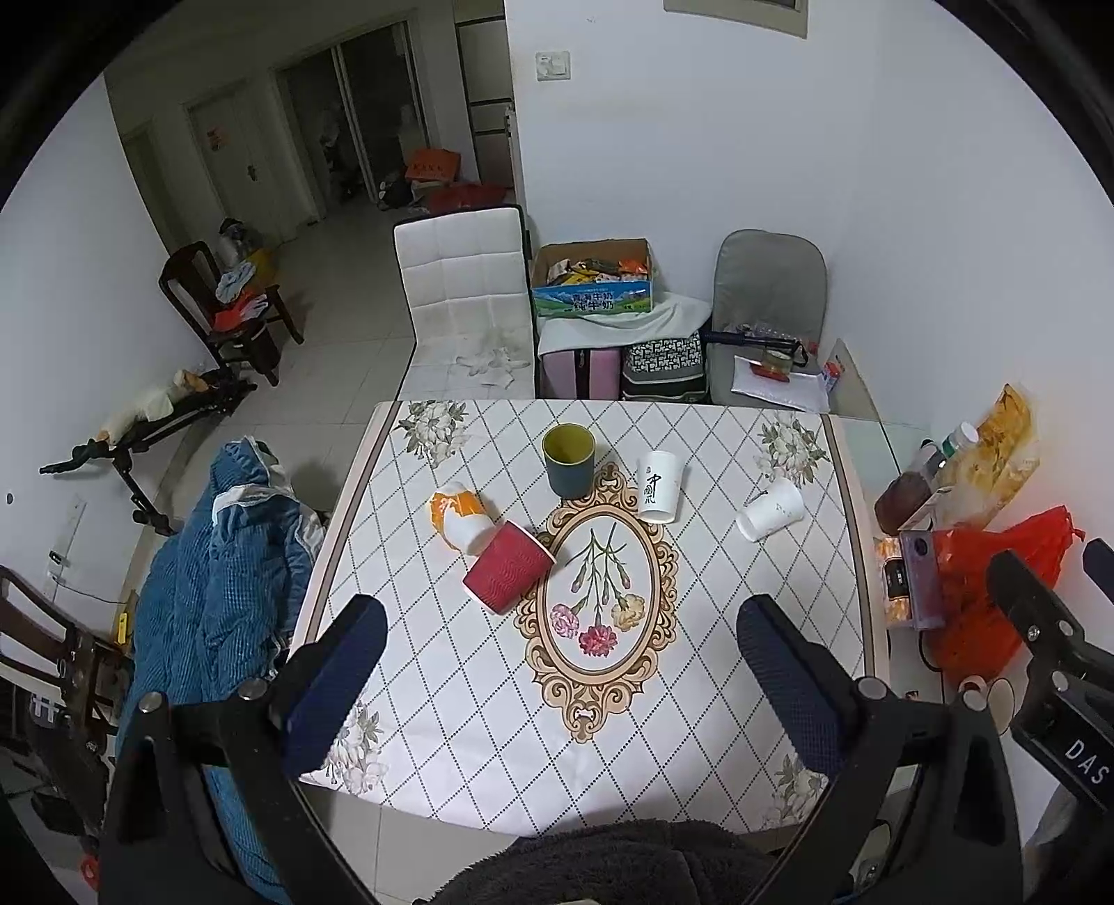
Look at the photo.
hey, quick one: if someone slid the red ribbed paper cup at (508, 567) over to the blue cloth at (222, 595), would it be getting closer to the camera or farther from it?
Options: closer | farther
farther
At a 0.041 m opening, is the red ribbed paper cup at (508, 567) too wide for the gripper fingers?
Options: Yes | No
Yes
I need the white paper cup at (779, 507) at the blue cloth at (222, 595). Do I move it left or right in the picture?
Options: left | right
left
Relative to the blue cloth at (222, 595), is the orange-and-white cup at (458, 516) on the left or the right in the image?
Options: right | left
right
